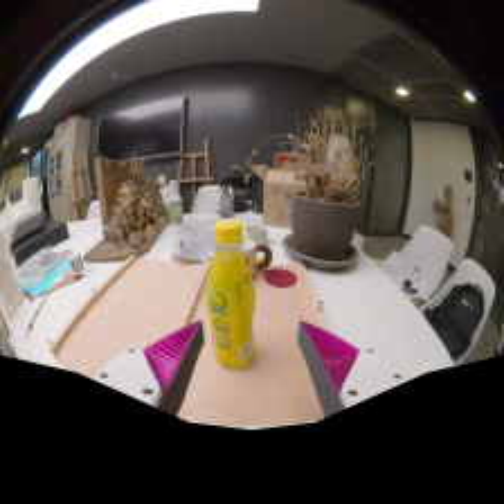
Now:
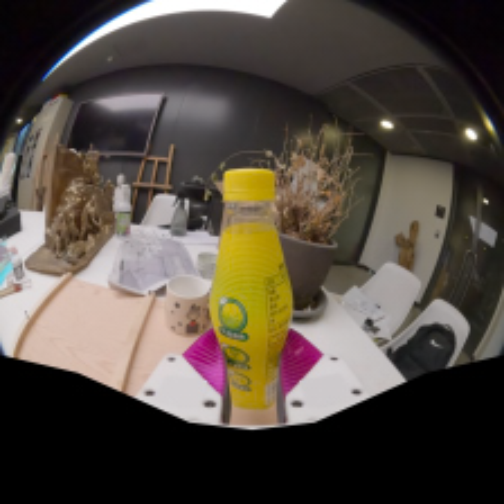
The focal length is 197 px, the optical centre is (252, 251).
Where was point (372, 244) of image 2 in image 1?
[413, 212]
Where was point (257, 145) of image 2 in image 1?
[283, 127]
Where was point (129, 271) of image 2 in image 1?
[188, 247]
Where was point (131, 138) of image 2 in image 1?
[163, 141]
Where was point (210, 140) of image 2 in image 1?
[240, 130]
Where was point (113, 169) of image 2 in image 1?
[152, 172]
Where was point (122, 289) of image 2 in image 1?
[185, 258]
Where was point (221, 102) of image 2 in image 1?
[242, 93]
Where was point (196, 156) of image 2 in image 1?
[231, 147]
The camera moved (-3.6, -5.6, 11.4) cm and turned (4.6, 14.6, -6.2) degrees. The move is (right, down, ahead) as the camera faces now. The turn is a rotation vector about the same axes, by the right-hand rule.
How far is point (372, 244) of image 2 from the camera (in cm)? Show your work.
Same point in image 1: (413, 212)
Lens distortion: too large to triangulate
Depth by eye ≈ 369.4 cm
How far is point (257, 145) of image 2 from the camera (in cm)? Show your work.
Same point in image 1: (283, 127)
Lens distortion: too large to triangulate
Depth by eye ≈ 235.2 cm
